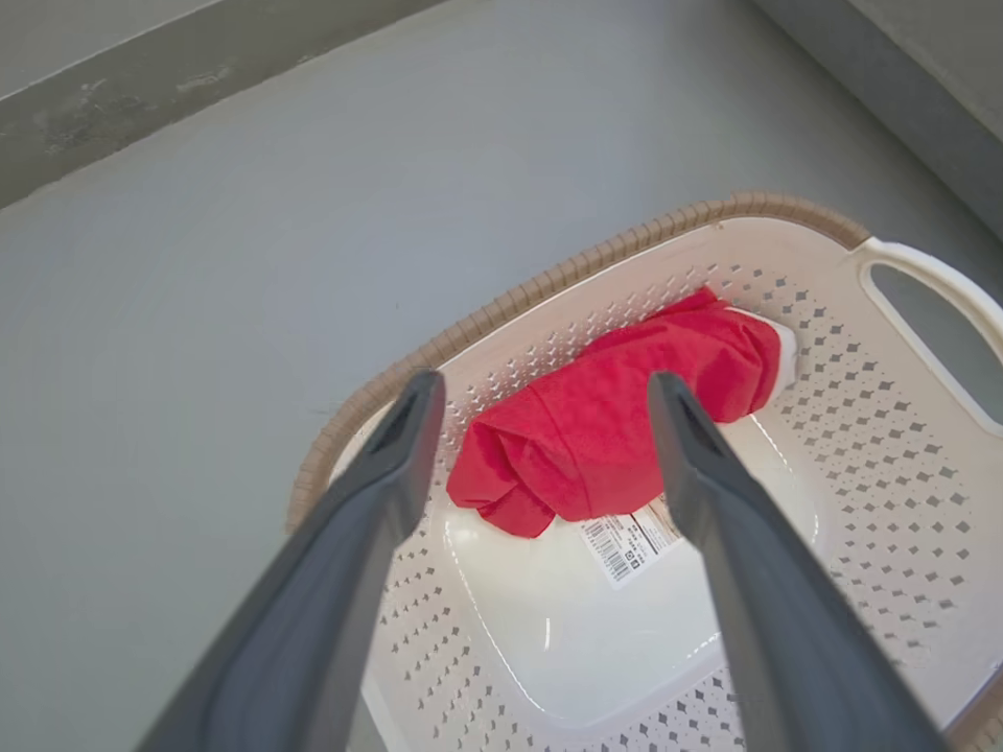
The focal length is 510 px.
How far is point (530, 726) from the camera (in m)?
0.268
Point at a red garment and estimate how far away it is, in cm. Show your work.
Position in the image: (614, 417)
Edges: (478, 513), (774, 324)
Size in the image = √((774 - 478)² + (513 - 324)²) = 351 px
Actual size ≈ 20.0 cm
Distance = focal length · actual size / size in the image = 510 · 20.0 / 351 = 29.1 cm
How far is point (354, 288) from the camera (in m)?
0.382
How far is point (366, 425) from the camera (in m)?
0.201
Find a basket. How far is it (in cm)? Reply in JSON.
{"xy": [906, 470], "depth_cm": 26.5}
